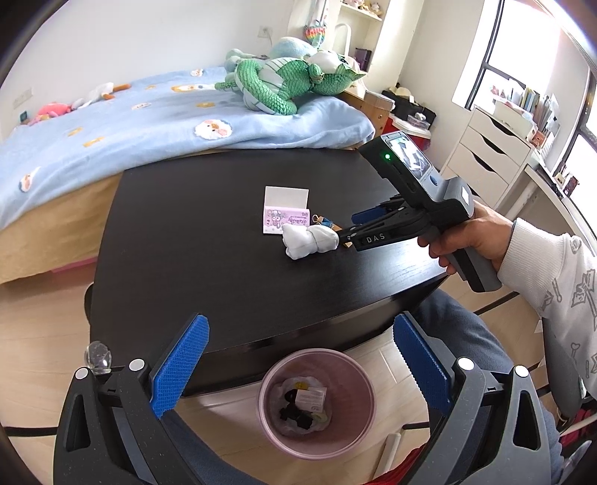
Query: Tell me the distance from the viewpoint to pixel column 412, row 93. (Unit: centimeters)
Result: 138.5 cm or so.
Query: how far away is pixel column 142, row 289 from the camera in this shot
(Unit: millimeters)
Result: About 218 mm from the camera.
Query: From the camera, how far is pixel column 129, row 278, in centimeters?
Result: That's 22.1 cm.
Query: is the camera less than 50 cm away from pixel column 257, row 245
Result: yes
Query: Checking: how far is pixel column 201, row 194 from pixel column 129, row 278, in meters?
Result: Somewhere around 0.177 m.
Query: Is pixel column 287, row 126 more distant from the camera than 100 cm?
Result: no
